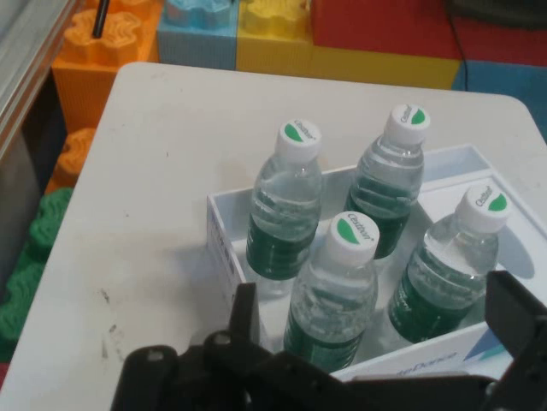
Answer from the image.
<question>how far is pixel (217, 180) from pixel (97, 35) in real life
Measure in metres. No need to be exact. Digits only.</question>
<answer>0.43</answer>
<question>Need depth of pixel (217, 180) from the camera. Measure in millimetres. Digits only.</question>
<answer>596</answer>
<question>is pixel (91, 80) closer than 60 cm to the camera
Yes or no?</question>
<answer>no</answer>
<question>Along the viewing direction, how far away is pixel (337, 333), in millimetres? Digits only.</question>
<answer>358</answer>
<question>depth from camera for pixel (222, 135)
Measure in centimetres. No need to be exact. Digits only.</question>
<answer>65</answer>
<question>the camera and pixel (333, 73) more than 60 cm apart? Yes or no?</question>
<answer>yes</answer>
